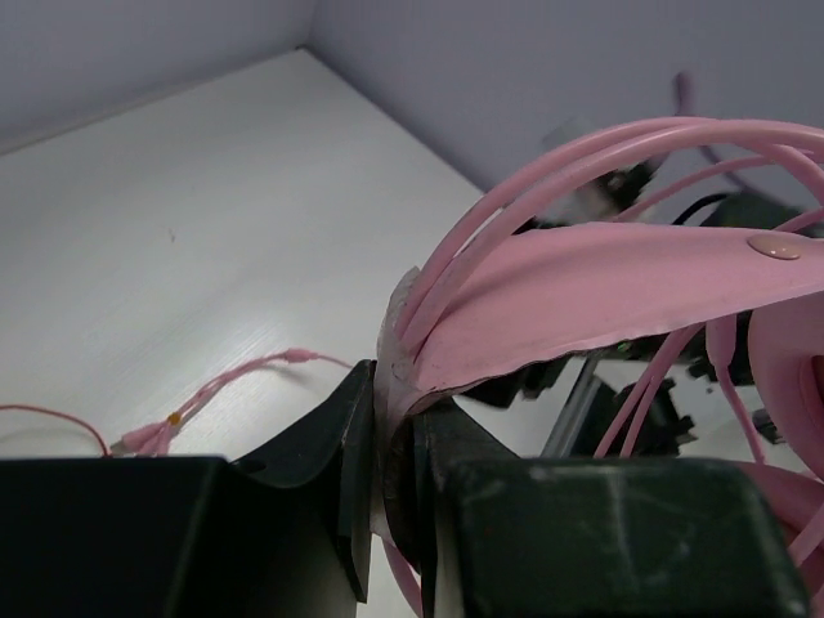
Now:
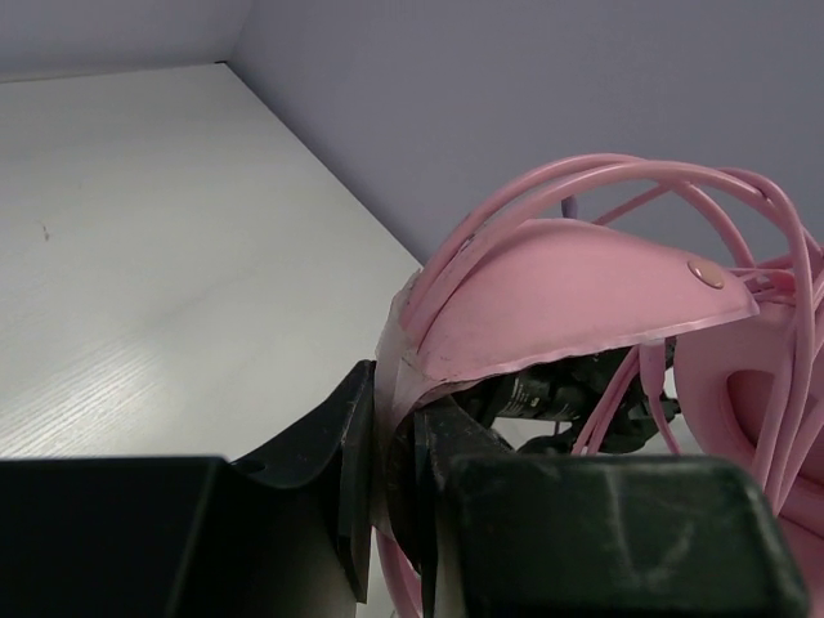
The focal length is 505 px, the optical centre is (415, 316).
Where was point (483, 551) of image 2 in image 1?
on the gripper
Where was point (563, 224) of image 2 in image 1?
moved
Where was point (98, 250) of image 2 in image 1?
[212, 243]
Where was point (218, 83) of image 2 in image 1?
[299, 68]
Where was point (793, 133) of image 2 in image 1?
out of view
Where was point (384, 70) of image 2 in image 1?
[451, 23]
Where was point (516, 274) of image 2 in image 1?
moved
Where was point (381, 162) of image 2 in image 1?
[460, 118]
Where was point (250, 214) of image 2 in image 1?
[338, 191]
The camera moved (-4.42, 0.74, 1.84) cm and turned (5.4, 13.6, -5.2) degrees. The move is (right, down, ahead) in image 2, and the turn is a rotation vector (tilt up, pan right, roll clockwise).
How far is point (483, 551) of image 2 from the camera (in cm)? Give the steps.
Same point in image 1: it moves with the camera, so can't triangulate
Estimated depth ~ 3.1 cm
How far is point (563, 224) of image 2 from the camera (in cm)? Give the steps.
Same point in image 1: it moved, so can't triangulate
Estimated depth ~ 13.1 cm
